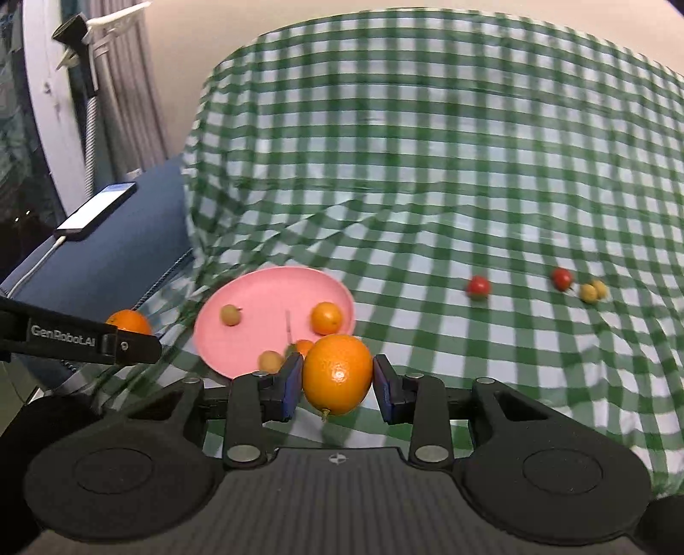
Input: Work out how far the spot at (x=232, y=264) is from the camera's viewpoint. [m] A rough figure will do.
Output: 0.52 meters
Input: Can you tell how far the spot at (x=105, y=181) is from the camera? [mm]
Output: 737 millimeters
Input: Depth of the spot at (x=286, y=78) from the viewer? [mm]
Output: 599 millimeters
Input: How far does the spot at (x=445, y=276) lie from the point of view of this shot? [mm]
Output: 450 millimeters
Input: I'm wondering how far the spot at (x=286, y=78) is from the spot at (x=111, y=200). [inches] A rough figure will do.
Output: 18 inches
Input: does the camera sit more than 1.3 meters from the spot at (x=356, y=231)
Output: no
